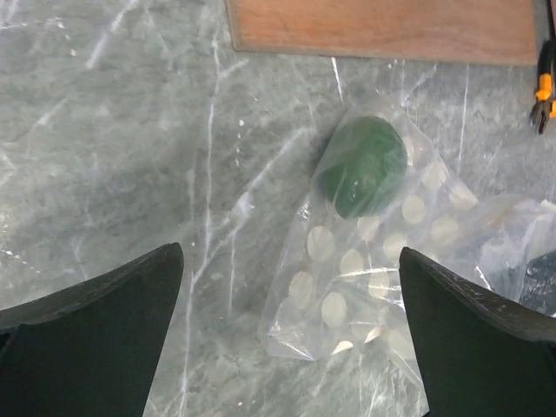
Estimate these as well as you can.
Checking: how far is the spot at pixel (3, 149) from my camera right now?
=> 21.4 cm
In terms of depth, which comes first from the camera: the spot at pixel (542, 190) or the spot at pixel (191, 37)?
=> the spot at pixel (191, 37)
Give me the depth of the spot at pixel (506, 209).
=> 28.7 cm
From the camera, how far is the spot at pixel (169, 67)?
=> 25.7 cm
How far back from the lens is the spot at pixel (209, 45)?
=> 27.1 cm
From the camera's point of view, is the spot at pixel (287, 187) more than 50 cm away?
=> no
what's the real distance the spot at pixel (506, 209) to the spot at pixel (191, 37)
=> 27.2 cm
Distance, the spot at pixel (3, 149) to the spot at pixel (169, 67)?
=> 10.9 cm
